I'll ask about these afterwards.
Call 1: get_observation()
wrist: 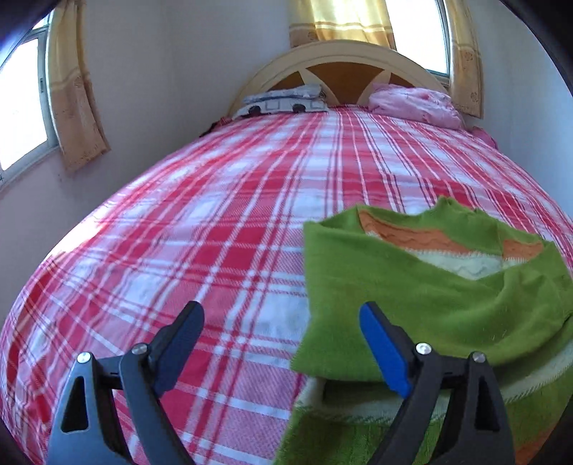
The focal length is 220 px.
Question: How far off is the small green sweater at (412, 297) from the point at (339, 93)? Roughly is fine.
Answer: 62 inches

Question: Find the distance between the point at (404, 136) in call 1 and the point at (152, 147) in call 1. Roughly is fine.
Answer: 62 inches

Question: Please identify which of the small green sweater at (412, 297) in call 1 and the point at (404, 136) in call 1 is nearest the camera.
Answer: The small green sweater at (412, 297) in call 1

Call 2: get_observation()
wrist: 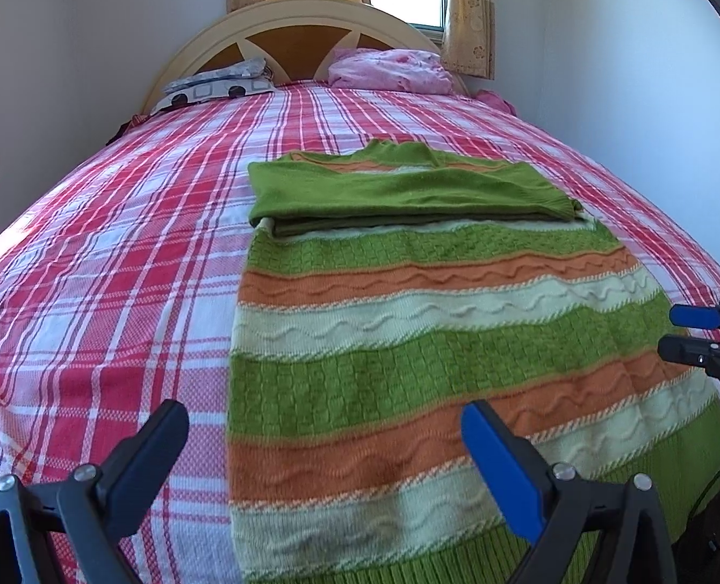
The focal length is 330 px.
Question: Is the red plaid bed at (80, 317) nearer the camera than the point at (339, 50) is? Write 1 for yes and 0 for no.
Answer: 1

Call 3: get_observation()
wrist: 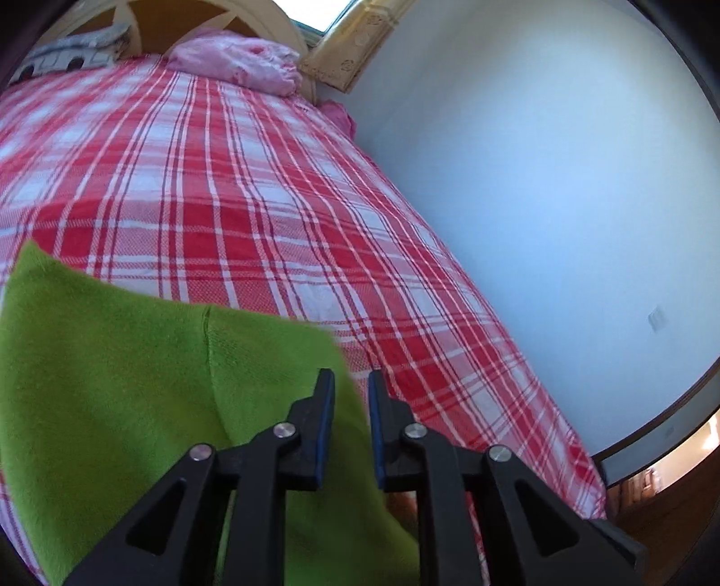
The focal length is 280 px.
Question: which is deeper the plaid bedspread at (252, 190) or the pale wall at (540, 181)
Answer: The pale wall

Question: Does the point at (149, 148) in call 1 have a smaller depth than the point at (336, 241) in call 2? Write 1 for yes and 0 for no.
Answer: 0

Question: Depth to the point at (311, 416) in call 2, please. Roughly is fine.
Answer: 6 inches

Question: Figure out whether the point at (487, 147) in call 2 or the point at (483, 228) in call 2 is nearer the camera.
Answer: The point at (483, 228) in call 2

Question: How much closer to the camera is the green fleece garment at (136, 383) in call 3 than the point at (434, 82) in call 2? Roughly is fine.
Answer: 43 inches

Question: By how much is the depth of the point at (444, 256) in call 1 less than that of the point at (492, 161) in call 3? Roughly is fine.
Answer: 38 inches

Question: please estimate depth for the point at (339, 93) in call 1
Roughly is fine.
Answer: 49 inches

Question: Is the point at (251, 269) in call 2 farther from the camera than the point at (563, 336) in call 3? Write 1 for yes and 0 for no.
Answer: 0

